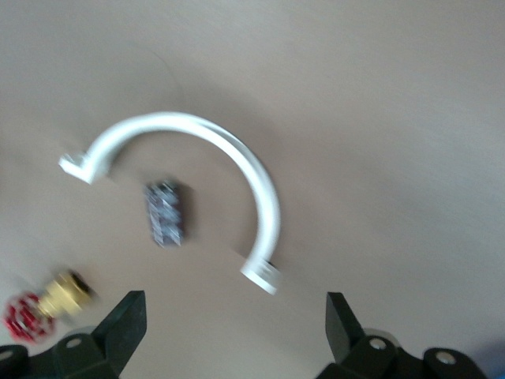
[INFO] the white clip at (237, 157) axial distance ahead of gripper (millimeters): 59
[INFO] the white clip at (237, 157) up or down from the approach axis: up
